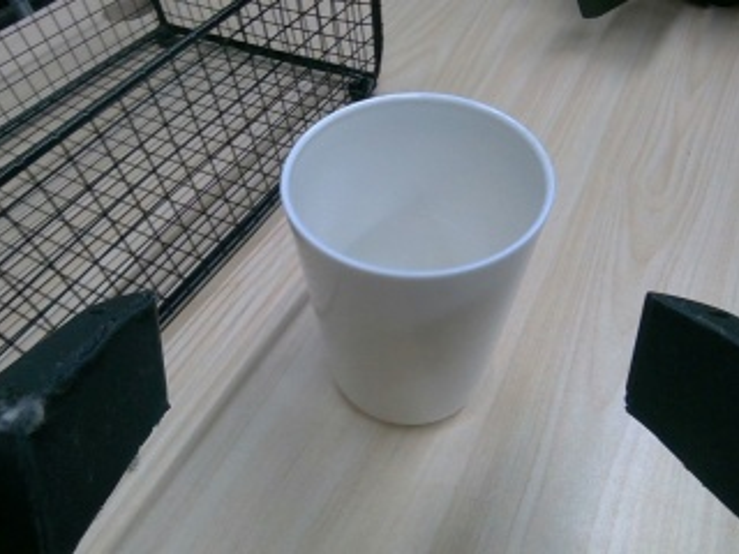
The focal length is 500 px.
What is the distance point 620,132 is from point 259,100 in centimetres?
22.6

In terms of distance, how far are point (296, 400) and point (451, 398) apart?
64mm

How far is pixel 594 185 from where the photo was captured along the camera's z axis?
0.273m

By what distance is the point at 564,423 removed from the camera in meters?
0.194

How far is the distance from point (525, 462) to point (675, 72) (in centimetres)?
29.1

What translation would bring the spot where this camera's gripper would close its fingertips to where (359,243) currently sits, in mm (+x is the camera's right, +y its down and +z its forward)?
(-10, -20, 78)

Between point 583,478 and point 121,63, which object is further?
point 121,63

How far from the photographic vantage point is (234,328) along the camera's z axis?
0.226 metres

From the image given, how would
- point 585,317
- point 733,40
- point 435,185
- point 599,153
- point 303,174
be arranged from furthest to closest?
point 733,40 → point 599,153 → point 585,317 → point 435,185 → point 303,174

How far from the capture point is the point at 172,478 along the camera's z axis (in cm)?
18.5

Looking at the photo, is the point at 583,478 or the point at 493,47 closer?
the point at 583,478

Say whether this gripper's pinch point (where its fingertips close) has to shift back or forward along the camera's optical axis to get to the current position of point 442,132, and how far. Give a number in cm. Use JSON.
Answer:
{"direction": "forward", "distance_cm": 5.0}

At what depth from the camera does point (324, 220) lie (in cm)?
16.9

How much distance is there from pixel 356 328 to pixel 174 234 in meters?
0.159

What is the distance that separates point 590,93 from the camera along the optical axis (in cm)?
32.6

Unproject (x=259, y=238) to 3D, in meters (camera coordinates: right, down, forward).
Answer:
(-0.057, -0.020, 0.259)

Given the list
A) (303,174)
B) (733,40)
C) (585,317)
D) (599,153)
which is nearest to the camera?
(303,174)

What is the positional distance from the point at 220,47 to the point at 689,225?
1.103ft

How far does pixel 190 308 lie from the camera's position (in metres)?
0.234

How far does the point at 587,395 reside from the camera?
20.0 centimetres

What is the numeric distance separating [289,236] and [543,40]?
25.1 centimetres

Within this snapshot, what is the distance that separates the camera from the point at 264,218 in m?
0.266

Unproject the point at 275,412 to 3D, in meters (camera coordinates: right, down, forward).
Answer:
(-0.038, 0.054, 0.201)

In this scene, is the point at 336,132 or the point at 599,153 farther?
the point at 599,153

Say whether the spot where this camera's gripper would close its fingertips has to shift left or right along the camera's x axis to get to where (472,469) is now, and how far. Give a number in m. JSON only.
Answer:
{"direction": "right", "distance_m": 0.032}

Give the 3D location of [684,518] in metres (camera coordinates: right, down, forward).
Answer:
(0.106, 0.082, 0.172)

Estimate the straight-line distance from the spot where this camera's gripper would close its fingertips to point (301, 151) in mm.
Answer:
59
